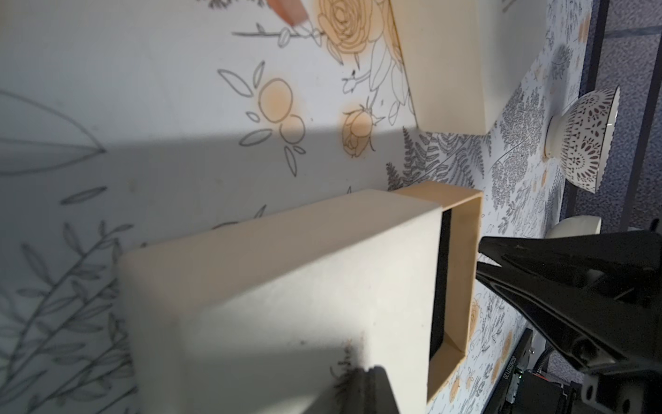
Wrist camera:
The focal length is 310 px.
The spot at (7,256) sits 7 cm from the camera.
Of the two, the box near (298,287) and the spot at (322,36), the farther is the spot at (322,36).
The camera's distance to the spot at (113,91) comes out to 7 cm.
